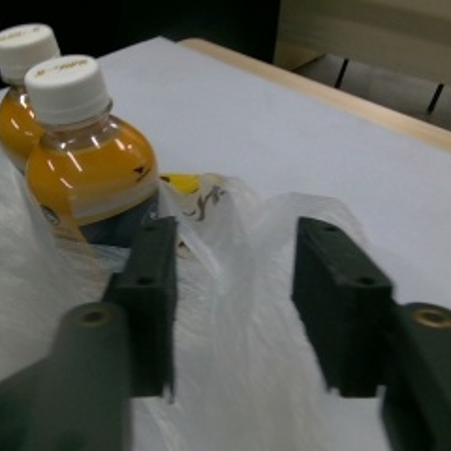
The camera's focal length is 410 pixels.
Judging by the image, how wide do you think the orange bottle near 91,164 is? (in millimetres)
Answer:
51 mm
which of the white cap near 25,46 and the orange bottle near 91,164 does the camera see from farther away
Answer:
the white cap
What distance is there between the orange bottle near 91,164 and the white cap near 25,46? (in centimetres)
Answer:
7.5 cm
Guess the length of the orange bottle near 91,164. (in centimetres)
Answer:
7.6 cm
